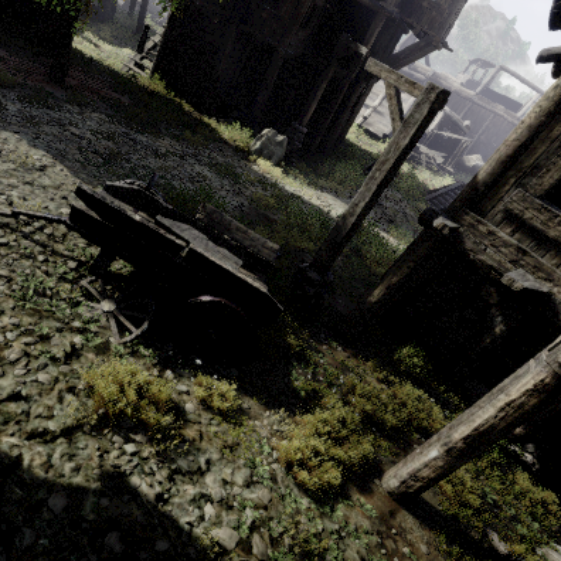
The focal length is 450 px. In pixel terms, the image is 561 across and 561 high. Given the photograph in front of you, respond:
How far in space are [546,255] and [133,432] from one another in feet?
20.3

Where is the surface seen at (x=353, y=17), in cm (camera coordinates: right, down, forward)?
(308, -1194, 2213)

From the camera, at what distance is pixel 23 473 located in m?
3.45

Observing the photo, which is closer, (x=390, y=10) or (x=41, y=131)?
(x=41, y=131)

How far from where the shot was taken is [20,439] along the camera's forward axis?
368 cm

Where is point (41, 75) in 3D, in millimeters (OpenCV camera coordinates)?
(-7763, -6601, 13969)

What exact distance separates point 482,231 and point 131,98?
45.8 feet

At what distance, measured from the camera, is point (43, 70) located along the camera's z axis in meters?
14.6

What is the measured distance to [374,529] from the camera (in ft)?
17.3

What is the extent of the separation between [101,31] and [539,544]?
101 ft

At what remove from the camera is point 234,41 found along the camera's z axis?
1931 cm

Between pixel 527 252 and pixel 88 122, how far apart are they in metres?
11.0

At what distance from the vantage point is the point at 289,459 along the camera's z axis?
508 centimetres

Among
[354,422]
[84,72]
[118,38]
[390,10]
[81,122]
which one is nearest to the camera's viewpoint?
[354,422]

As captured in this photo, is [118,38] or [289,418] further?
[118,38]

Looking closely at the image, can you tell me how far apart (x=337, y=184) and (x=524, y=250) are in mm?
15139

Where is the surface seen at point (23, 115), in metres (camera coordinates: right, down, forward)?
(-6.14, -3.92, 10.16)

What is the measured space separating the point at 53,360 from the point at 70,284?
146cm

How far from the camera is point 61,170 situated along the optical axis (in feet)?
28.9

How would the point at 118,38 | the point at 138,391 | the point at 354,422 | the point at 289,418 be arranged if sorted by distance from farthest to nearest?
the point at 118,38 → the point at 354,422 → the point at 289,418 → the point at 138,391

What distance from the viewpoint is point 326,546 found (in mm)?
4401

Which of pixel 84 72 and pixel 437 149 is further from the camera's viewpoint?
pixel 437 149

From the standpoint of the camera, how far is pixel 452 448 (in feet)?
17.8
